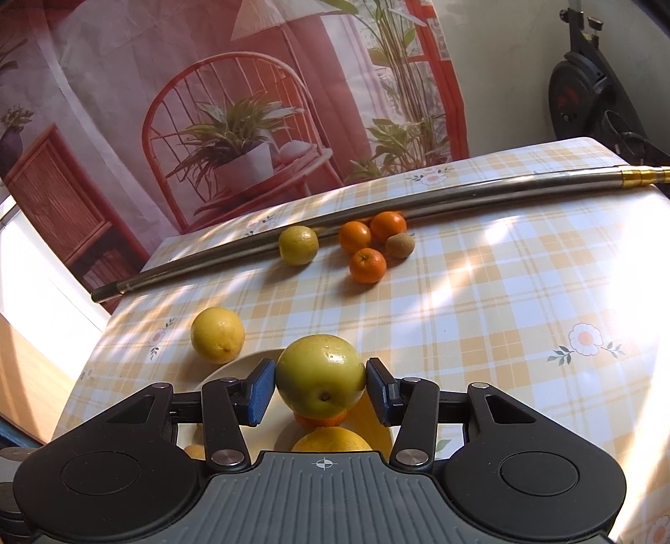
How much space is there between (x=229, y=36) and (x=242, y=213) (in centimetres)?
44.8

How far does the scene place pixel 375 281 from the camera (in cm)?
30.3

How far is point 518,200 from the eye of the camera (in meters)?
0.300

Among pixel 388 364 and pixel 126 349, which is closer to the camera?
pixel 388 364

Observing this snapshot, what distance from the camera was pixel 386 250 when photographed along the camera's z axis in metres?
0.319

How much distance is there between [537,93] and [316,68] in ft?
3.439

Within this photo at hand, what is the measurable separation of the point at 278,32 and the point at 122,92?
0.374 m

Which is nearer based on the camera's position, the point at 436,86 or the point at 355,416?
the point at 355,416

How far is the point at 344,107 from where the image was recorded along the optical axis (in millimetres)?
708

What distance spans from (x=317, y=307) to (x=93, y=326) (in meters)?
1.286

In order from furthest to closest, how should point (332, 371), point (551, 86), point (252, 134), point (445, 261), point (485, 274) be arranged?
point (551, 86) > point (252, 134) > point (445, 261) > point (485, 274) > point (332, 371)

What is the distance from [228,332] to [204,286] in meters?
0.181

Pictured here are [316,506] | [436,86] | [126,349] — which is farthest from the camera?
[436,86]

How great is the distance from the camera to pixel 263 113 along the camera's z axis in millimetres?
634

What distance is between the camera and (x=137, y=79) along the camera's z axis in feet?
1.530

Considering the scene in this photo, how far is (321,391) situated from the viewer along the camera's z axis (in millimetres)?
128

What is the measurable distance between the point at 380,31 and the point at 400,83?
168mm

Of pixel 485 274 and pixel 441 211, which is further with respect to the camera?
pixel 441 211

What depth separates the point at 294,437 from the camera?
221 millimetres

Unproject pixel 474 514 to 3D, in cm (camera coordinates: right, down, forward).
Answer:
(2.6, 3.8, 3.9)

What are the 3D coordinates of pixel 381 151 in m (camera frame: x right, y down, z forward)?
(0.169, -0.401, 0.816)

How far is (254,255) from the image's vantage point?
1.417 feet

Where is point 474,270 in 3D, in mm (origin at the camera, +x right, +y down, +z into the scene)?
(143, -21, 269)
